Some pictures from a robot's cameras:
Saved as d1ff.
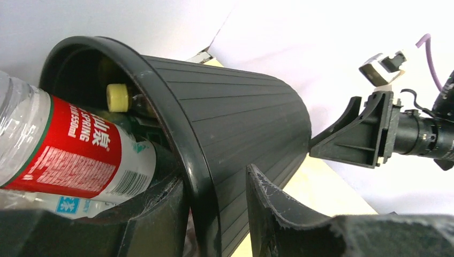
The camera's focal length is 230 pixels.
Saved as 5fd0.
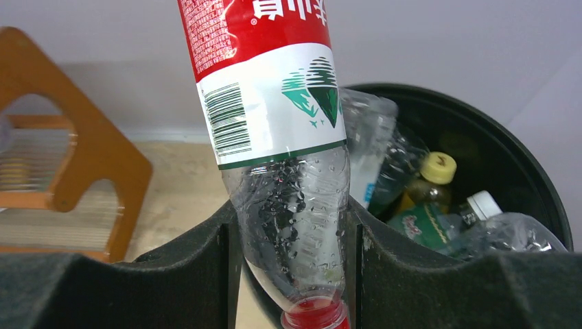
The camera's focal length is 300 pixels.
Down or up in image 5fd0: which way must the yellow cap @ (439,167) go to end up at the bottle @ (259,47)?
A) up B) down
A)
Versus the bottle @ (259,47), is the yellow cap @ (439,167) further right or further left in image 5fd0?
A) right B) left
A)
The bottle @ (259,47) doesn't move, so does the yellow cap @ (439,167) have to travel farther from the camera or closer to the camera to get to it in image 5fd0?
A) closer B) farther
A)
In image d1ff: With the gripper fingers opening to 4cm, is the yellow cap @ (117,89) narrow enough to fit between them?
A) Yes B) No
A)
